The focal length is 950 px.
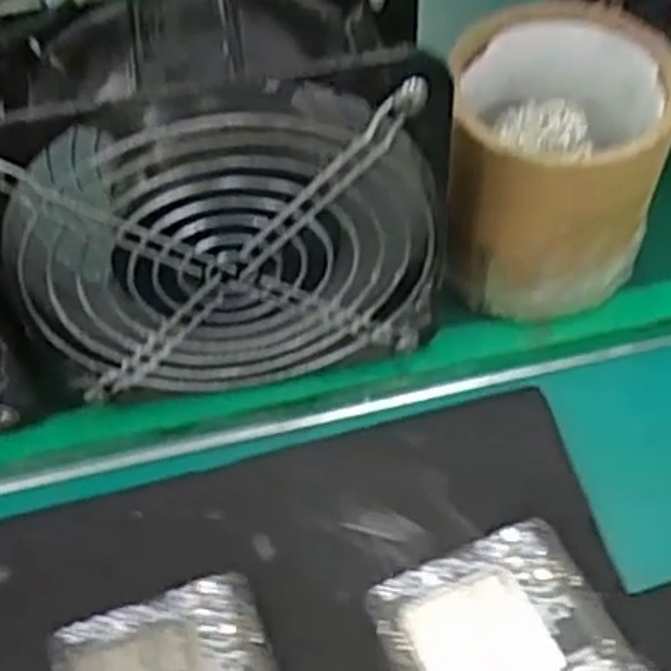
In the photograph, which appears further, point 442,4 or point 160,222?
point 442,4

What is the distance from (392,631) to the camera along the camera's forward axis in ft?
1.063

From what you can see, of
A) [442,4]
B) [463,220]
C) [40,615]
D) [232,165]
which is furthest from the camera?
[442,4]

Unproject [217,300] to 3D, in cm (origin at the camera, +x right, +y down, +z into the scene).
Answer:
(-4.1, -1.2, 33.0)

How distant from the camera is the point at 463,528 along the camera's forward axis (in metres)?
0.346

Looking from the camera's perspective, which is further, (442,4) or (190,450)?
(442,4)

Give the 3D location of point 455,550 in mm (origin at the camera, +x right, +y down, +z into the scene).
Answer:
(43, 77, 341)

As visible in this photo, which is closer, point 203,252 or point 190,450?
point 203,252

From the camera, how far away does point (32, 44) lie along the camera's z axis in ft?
0.958

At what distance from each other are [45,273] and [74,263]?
0.010 metres

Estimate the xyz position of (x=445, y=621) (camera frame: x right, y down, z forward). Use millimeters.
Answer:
(38, 98, 324)

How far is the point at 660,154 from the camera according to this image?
0.339m

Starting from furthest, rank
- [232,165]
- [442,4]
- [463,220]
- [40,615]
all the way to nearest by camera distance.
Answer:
[442,4]
[463,220]
[40,615]
[232,165]

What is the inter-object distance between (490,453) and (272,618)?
105 millimetres

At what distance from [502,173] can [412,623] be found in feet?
0.518

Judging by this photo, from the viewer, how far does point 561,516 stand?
0.348m

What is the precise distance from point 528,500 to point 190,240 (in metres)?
0.156

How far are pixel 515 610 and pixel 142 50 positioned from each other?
0.711ft

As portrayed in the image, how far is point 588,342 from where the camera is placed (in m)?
0.395

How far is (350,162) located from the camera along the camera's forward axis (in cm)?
28.8

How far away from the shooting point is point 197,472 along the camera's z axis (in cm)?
37.9

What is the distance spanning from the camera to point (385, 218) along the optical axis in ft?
1.023

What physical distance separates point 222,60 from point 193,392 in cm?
15.3
